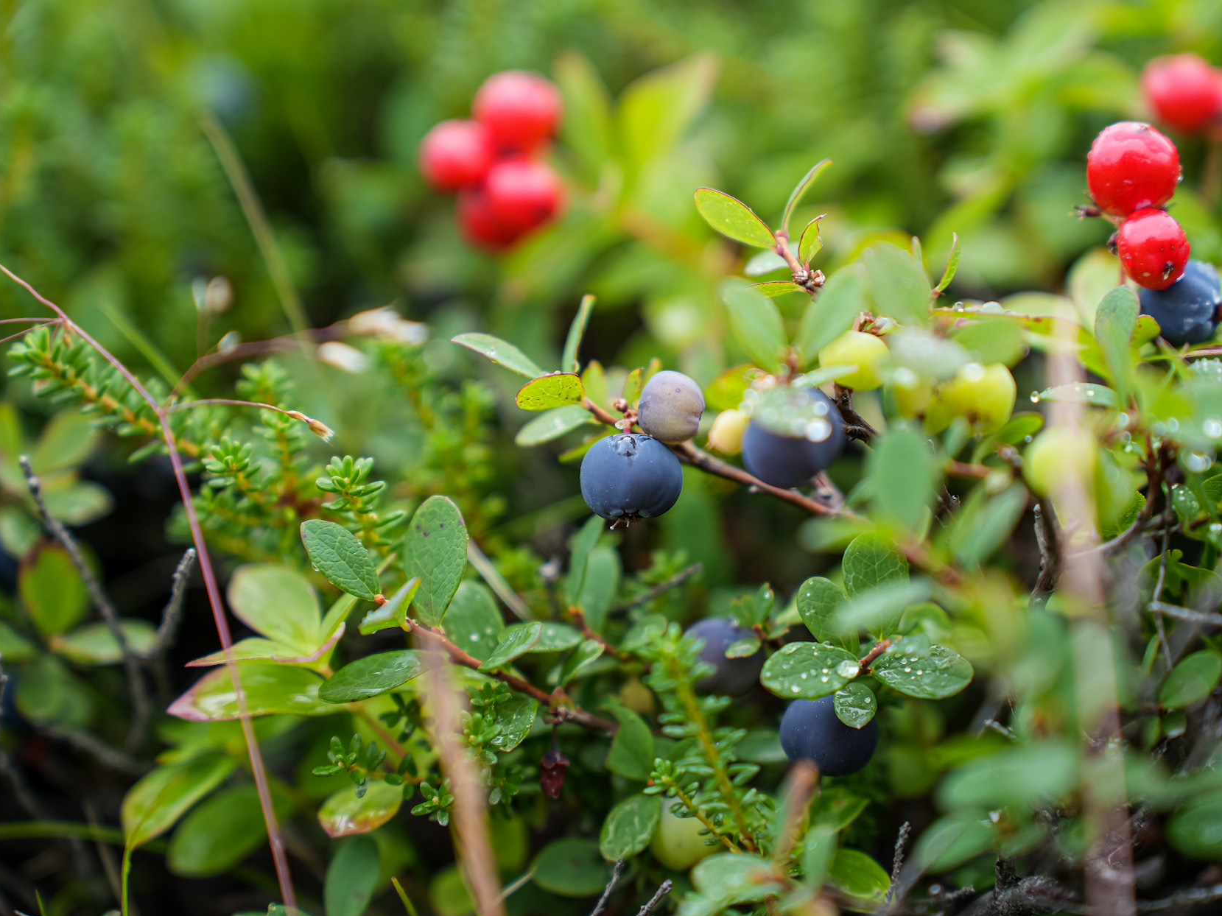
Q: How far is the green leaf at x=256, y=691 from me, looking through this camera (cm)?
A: 10.3
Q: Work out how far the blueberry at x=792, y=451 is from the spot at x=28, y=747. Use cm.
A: 10.9
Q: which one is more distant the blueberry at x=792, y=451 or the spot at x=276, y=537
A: spot at x=276, y=537
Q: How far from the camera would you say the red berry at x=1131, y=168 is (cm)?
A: 9.8
